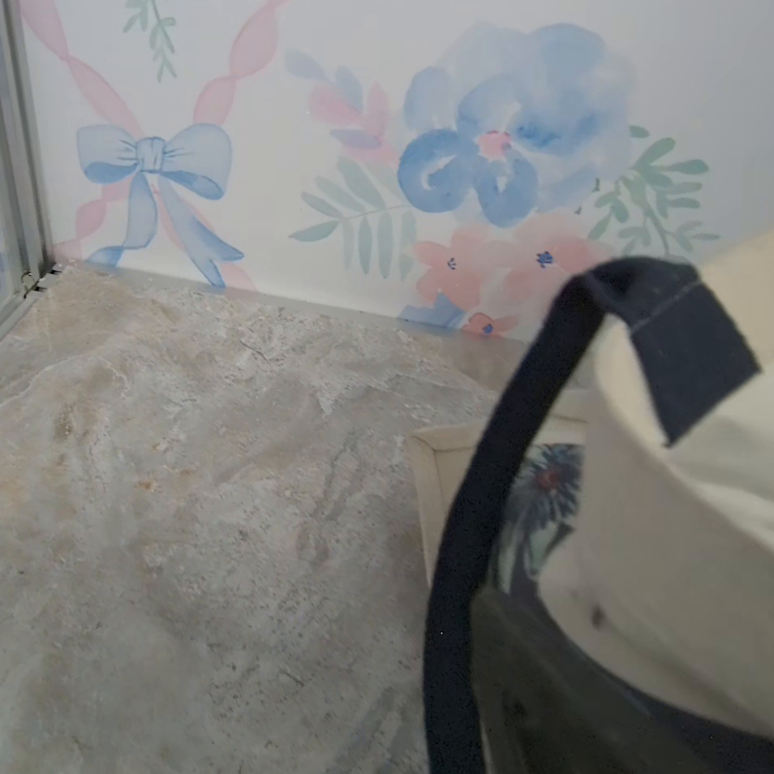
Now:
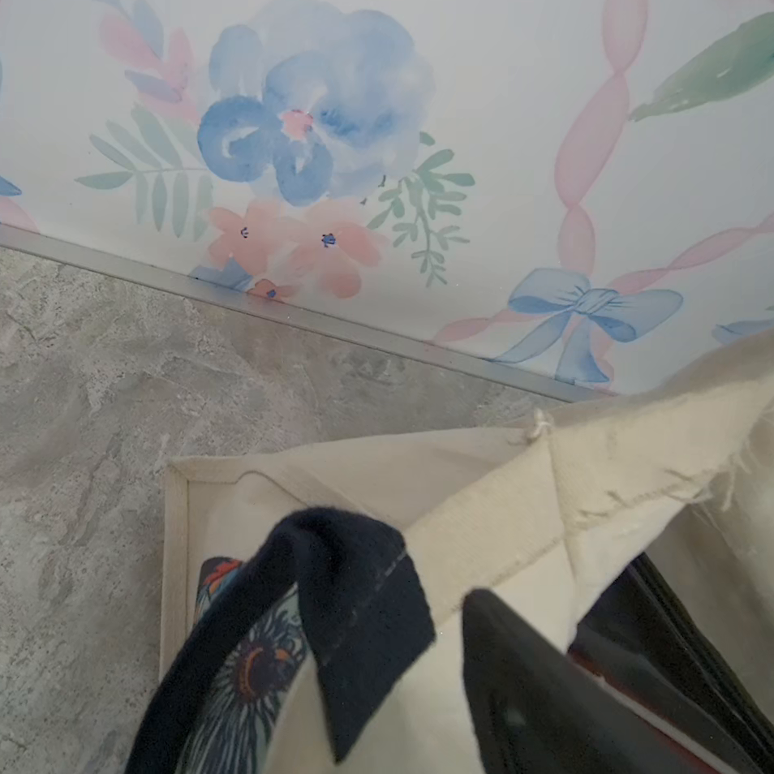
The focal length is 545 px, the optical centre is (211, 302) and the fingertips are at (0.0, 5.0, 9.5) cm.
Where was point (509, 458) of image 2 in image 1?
out of view
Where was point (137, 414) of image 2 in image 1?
[368, 418]
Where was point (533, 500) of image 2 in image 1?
out of view
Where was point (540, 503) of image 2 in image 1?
out of view
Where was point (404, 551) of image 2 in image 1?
[699, 280]
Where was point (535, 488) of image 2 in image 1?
out of view
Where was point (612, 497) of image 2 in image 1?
out of view
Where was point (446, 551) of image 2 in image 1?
[751, 289]
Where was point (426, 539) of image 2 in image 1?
[721, 275]
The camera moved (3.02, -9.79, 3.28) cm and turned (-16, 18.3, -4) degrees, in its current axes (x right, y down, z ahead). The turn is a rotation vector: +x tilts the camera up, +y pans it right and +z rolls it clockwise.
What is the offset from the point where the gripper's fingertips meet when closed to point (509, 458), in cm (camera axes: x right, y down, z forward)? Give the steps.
In image 1: out of view, so can't triangulate
Depth ~ 14.8 cm
Right of the camera ~ 8.1 cm
Down from the camera ~ 4.0 cm
Offset = (right, down, depth) - fingertips = (8.1, 4.0, 14.8) - (0.0, 5.0, 9.5) = (8.1, -1.0, 5.3) cm
Between the fingers? no
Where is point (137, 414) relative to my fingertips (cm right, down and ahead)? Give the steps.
In image 1: (368, 418)
Lens distortion: small
Without the rotation = (368, 418) rotated by (16, -18.3, 4) degrees = (185, 266)
Parallax in y = 266 - 414 = -148 px
Pixels from centre = 266 - 302 = -36 px
Depth = (focal length * move down - pixels from centre * move ahead) / parallax = (545 * (-9.79) - (-36) * 3.28) / (-148) = (-5335.55 - (-118.08)) / (-148) = -5217.47 / (-148) = 35.3 cm
Right of the camera ~ -4.8 cm
Down from the camera ~ 6.8 cm
Offset = (right, down, depth) - fingertips = (-4.8, 6.8, 35.3) - (0.0, 5.0, 9.5) = (-4.8, 1.8, 25.8) cm
Between the fingers? no
